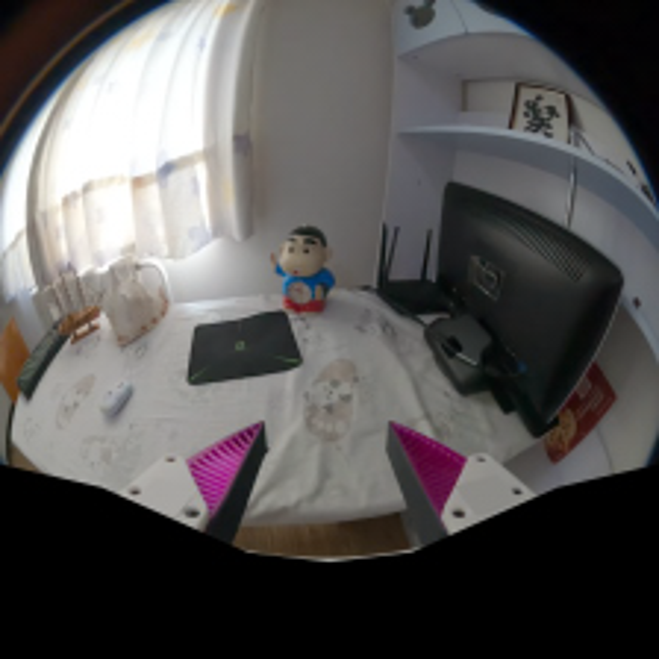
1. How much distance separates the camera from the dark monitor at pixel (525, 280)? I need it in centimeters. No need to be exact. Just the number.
34
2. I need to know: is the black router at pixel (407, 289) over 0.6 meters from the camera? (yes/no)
Yes
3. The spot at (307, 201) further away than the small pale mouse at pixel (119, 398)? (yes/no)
Yes
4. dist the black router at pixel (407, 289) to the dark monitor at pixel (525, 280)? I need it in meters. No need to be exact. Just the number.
0.44
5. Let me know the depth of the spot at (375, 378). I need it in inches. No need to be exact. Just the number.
20
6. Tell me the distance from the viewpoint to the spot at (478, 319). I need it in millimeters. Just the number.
512
